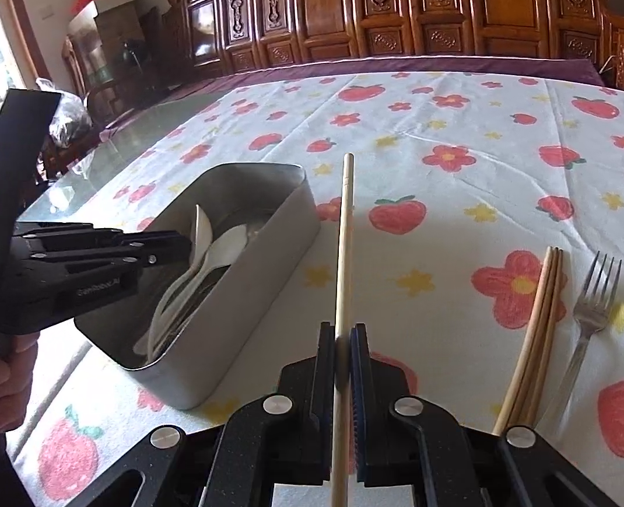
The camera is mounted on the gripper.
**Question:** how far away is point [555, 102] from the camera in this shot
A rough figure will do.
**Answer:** 40 cm

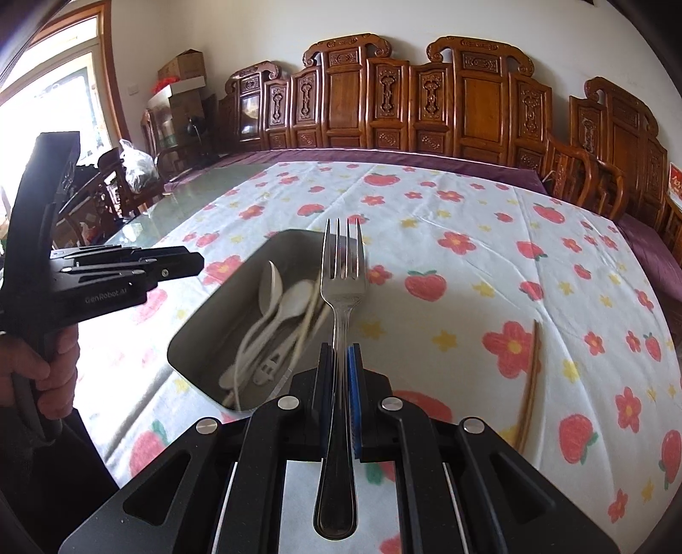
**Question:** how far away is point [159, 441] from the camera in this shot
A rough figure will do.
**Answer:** 17 cm

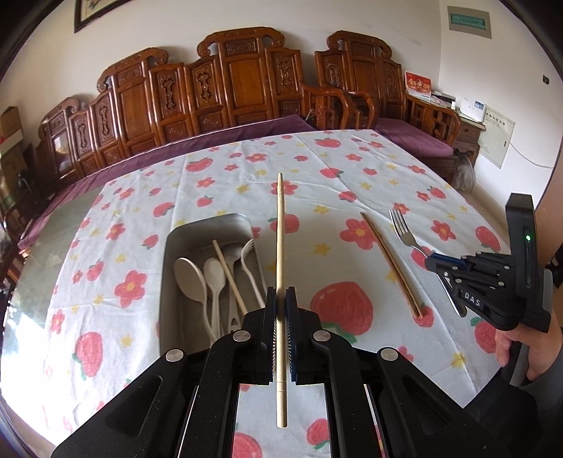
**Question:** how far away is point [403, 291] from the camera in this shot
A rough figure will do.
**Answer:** 25 cm

